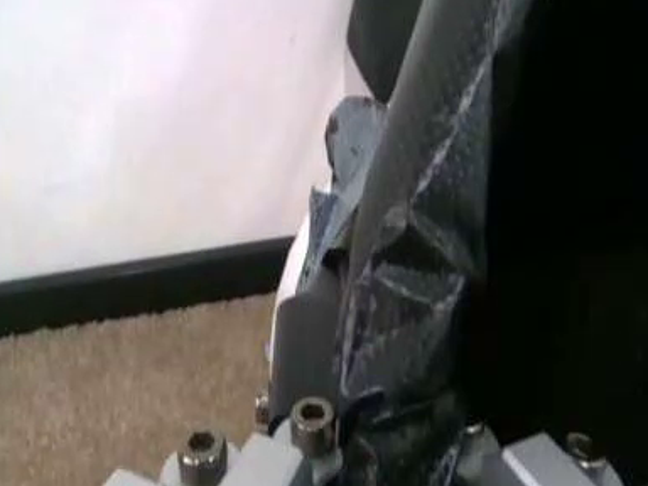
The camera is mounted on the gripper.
Prompt: Camera distance of the spot at pixel [356, 461] (inches)?
Response: ~3.7 inches

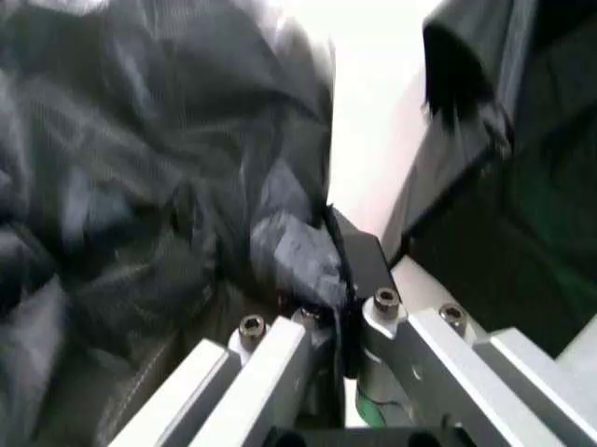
Prompt: Camera distance of the spot at pixel [343, 38] (inches)?
Response: ~14.1 inches

